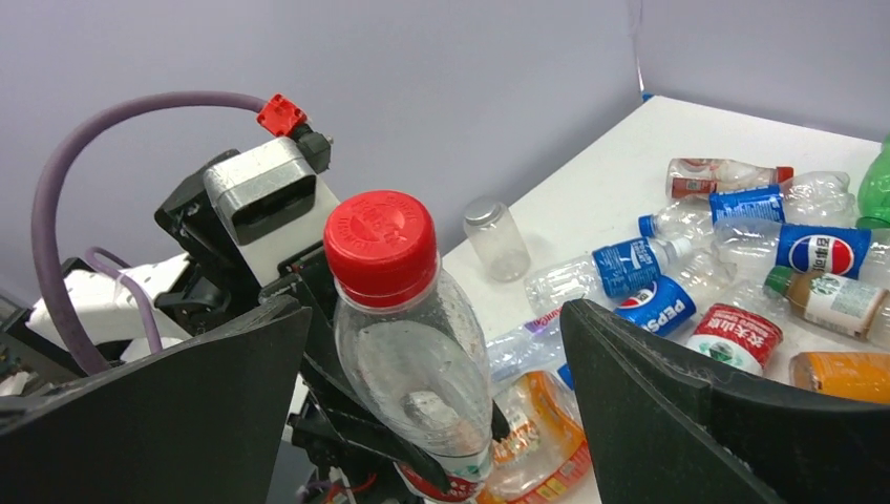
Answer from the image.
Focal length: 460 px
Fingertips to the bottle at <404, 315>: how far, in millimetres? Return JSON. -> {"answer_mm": 18}
